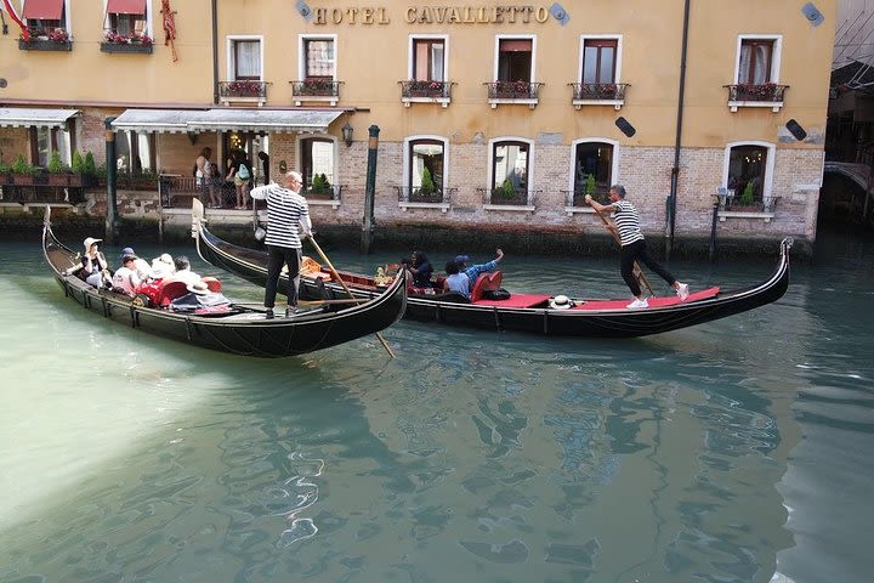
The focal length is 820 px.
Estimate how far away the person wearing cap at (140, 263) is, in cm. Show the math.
Endpoints: (123, 248), (149, 277)
Actual size ≈ 31.7 cm
Size in pixels = √((149 − 123)² + (277 − 248)²) = 39 px
Distance from the camera = focal length × actual size ÷ size in pixels = 820 × 31.7 ÷ 39 = 666.5 cm
